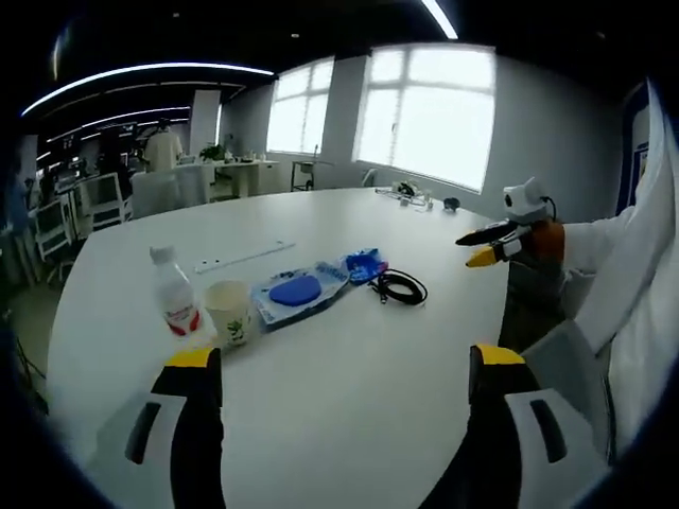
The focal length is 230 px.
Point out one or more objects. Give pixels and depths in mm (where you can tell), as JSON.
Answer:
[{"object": "paper cup", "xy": [228, 313], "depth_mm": 254}, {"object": "blue packet", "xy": [364, 265], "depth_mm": 557}, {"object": "coiled black cable", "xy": [401, 286]}, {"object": "blue disc", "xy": [296, 292], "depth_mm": 420}, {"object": "small water bottle", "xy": [175, 306]}, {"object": "white table", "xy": [350, 392], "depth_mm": 252}]

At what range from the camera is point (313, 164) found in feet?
9.97

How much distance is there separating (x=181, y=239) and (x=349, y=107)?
2.98m

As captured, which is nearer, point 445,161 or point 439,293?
point 439,293

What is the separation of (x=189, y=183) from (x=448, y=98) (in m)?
2.58

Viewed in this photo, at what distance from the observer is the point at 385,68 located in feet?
7.23

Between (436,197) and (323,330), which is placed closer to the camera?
(323,330)

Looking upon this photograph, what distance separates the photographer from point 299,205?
1.04 meters

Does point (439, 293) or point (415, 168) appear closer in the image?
point (439, 293)

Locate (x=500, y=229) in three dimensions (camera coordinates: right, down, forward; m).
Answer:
(0.284, -0.042, 0.339)

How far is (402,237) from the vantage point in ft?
2.68

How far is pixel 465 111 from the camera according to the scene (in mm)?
1799

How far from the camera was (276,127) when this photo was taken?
3.91 meters

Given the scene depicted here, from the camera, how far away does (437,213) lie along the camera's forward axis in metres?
1.31

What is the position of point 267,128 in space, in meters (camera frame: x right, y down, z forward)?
(-1.655, -2.627, 4.031)

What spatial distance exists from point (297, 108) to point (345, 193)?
3.11 m

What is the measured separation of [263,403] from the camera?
0.21 m

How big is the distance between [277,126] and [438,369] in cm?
474.9
